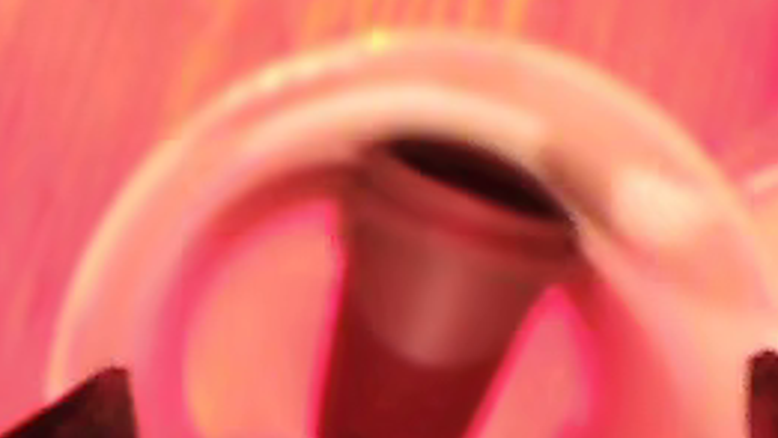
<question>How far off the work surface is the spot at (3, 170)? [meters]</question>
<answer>0.000</answer>
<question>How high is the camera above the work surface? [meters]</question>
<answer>0.229</answer>
